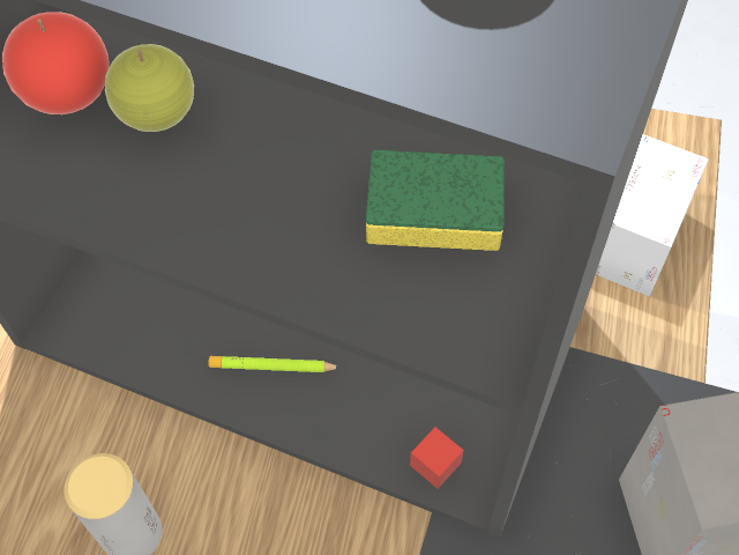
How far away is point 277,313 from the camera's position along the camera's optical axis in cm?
73.2

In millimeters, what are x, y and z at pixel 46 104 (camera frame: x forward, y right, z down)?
(785, -238, -127)

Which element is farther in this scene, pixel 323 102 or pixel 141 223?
pixel 323 102

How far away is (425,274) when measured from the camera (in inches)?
29.37

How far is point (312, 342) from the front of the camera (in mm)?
1019

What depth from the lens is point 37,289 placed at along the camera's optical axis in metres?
1.016

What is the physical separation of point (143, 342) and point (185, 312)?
0.162ft

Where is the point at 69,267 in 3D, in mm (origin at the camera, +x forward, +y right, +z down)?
(1061, -298, -10)

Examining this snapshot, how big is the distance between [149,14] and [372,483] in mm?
546

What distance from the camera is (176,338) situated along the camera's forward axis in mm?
1024

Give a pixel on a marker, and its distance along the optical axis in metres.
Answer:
(270,364), 0.996 metres

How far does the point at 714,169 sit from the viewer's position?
1134 mm

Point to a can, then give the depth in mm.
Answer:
(112, 505), 817 mm

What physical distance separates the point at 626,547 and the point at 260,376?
0.368 metres

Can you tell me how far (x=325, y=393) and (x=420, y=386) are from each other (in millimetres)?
90

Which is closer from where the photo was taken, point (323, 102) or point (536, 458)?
point (323, 102)

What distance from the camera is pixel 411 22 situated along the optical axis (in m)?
0.507

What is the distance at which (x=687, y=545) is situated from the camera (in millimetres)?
799

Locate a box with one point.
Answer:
(701, 481)
